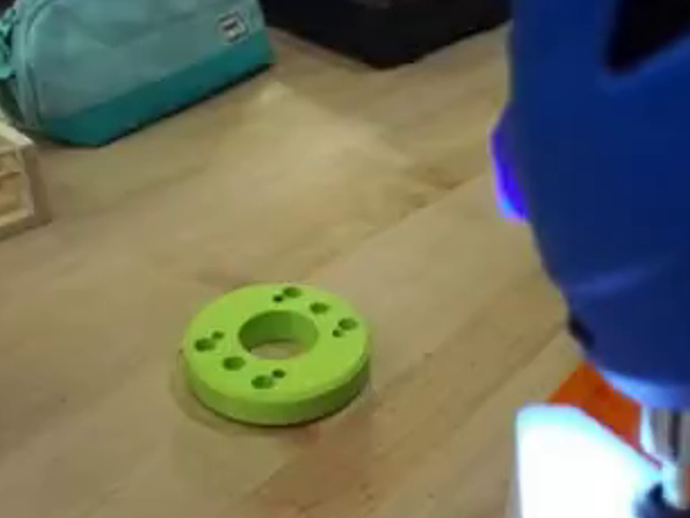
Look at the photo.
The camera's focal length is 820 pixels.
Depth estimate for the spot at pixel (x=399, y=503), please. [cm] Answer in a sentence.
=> The spot at pixel (x=399, y=503) is at a depth of 34.9 cm.
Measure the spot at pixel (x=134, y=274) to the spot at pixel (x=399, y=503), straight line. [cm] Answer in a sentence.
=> The distance of the spot at pixel (x=134, y=274) from the spot at pixel (x=399, y=503) is about 21.1 cm.
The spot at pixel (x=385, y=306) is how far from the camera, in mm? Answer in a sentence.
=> The camera sees the spot at pixel (x=385, y=306) at a depth of 463 mm.
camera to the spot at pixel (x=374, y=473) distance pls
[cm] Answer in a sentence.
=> The camera sees the spot at pixel (x=374, y=473) at a depth of 36.3 cm.
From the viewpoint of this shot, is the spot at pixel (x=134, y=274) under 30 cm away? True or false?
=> false
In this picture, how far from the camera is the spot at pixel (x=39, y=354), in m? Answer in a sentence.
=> The distance from the camera to the spot at pixel (x=39, y=354) is 0.424 m.
